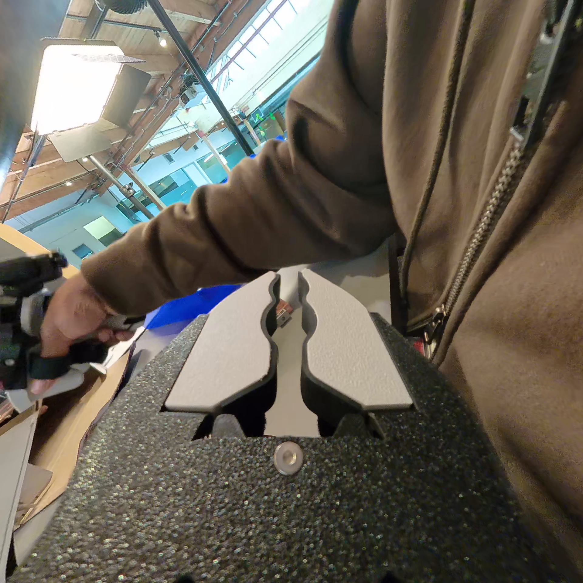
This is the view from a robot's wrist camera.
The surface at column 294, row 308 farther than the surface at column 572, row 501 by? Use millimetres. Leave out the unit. 213
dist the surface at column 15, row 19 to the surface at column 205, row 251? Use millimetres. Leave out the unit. 3144
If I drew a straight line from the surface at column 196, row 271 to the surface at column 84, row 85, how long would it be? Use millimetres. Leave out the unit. 796
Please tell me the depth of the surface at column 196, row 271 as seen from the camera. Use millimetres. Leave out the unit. 259
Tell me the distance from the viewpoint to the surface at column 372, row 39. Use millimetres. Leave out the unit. 157
